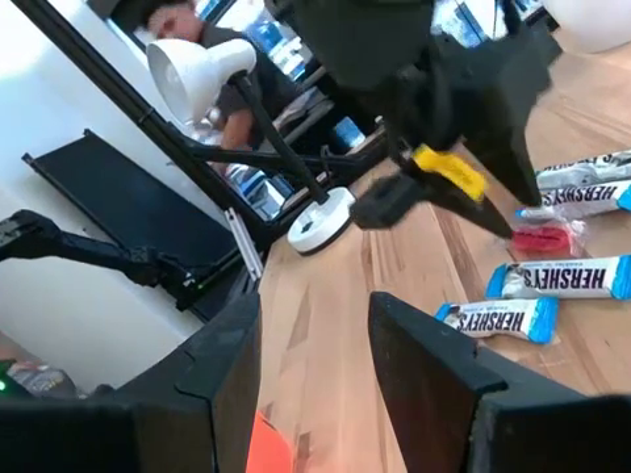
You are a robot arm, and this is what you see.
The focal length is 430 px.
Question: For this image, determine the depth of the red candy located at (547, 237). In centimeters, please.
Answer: Its depth is about 33.6 centimeters.

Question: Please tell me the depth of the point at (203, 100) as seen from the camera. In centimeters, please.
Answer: That's 59.7 centimeters.

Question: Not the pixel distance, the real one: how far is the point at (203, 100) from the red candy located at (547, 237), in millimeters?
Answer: approx 465 millimeters

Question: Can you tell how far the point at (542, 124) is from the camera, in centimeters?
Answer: 47.4 centimeters or so.

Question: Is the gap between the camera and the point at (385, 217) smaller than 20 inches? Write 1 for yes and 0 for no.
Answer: 1

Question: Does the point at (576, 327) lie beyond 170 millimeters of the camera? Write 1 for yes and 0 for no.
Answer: 1

